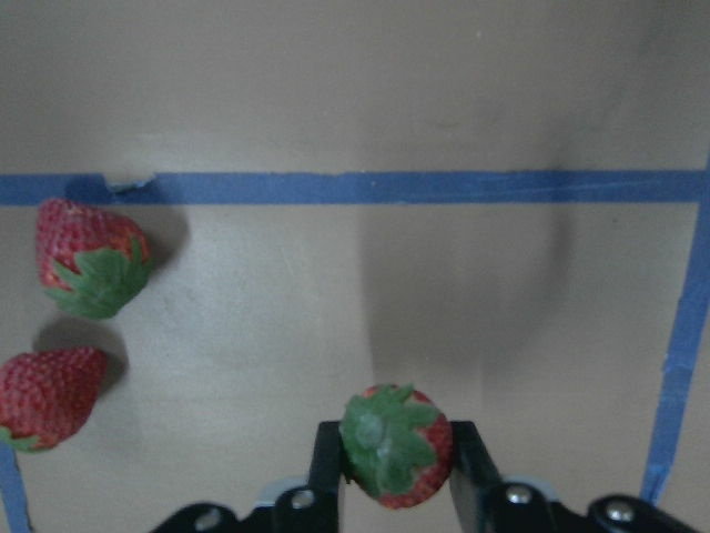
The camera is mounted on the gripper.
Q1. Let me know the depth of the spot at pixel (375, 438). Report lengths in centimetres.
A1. 13 cm

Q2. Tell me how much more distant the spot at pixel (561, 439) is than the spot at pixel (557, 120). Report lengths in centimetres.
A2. 3 cm

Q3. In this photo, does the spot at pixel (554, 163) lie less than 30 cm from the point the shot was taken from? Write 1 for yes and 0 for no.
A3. 1

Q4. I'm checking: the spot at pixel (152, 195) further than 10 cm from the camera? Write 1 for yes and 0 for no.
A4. 1

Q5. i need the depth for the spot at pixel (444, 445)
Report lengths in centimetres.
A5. 13 cm

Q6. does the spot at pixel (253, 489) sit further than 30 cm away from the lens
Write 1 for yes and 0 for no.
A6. 0

